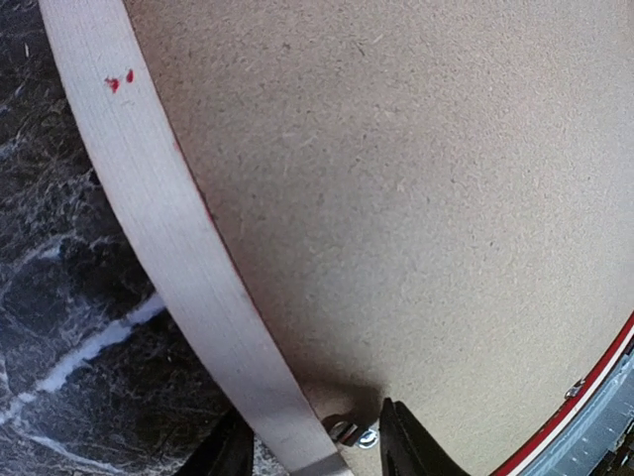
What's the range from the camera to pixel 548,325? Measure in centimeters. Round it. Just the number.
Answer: 12
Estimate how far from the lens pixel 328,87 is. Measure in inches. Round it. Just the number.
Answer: 3
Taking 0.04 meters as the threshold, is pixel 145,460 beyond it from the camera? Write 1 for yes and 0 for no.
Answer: 1
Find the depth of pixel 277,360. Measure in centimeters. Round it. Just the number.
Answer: 7
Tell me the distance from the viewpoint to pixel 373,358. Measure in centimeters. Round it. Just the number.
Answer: 9
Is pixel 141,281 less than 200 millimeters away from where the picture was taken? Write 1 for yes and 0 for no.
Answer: 1
